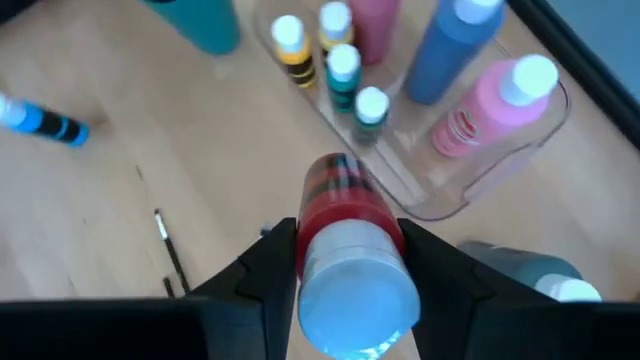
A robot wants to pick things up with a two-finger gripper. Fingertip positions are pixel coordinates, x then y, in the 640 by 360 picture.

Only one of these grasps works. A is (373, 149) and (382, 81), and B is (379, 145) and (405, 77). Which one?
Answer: A

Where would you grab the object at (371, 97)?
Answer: [[344, 110], [396, 121]]

